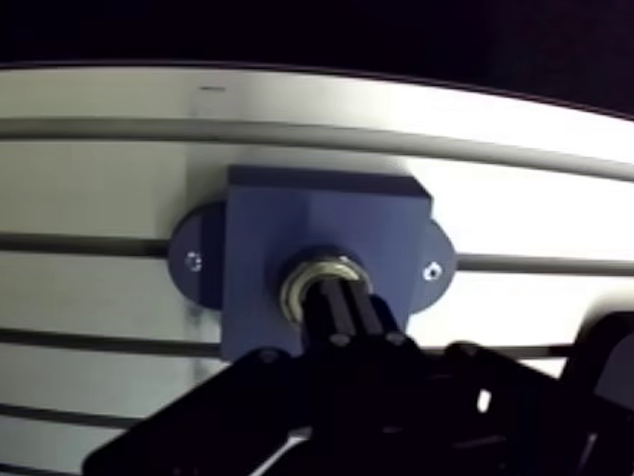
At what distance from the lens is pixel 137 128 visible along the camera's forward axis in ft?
0.67

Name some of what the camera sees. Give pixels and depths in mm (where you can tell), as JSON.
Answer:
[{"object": "slotted table", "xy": [69, 189], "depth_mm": 204}, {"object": "silver bearing", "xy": [293, 289]}, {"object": "blue housing", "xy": [317, 246], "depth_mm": 202}]

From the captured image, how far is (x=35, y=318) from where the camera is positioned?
226 mm

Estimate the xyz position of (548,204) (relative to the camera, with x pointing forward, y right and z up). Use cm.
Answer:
(23.5, 10.5, 1.5)

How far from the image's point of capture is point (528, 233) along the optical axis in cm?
23.9

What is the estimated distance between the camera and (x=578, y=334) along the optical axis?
0.881 feet

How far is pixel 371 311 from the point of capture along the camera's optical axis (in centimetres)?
15.7

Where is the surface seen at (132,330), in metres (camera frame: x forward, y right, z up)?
(0.234, -0.081, -0.041)

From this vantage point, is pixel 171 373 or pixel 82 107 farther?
pixel 171 373

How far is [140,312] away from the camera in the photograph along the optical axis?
0.23 metres

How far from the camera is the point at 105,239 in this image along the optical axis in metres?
0.22

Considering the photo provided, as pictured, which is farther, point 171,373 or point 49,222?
point 171,373

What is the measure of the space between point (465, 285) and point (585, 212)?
69 millimetres

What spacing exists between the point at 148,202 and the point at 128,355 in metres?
0.08

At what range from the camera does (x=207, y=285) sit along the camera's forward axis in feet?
0.71

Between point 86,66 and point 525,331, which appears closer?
point 86,66

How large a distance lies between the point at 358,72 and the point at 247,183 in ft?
0.20

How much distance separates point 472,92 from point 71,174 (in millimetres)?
163
